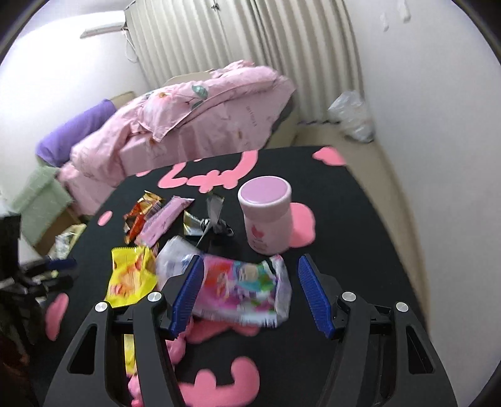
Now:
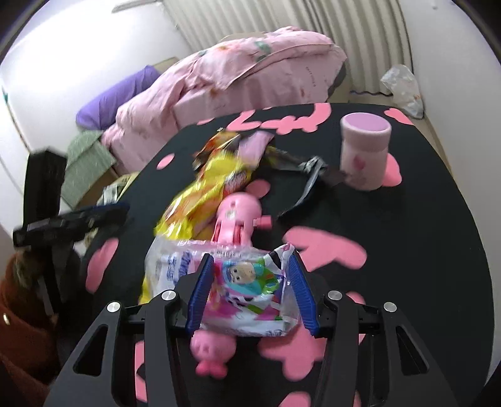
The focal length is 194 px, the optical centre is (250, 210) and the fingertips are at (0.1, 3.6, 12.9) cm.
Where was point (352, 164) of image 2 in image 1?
[252, 232]
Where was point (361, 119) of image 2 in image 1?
[259, 189]
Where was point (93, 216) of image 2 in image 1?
[47, 283]
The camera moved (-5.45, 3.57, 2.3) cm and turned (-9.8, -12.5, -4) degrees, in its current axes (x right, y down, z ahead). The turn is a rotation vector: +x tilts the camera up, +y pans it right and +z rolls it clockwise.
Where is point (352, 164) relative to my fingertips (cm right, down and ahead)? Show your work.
In image 1: (252, 232)
Lens distortion: too large to triangulate
Depth by eye ≈ 16.5 cm
Right of the camera ≈ 9.8 cm
Down from the camera ≈ -4.5 cm
Offset = (right, down, depth) - fingertips = (9.8, -4.5, 16.5) - (0.1, 3.6, 12.9) = (9.7, -8.1, 3.6) cm
Would closing now pinch that exact spot? no
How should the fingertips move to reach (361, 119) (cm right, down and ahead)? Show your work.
In image 1: (259, 189)
Lens distortion: too large to triangulate
Depth by eye ≈ 14.5 cm
Right of the camera ≈ 10.4 cm
Down from the camera ≈ -8.5 cm
Offset = (right, down, depth) - fingertips = (10.4, -8.5, 14.5) - (0.1, 3.6, 12.9) = (10.3, -12.1, 1.6) cm
Would closing now pinch that exact spot? no
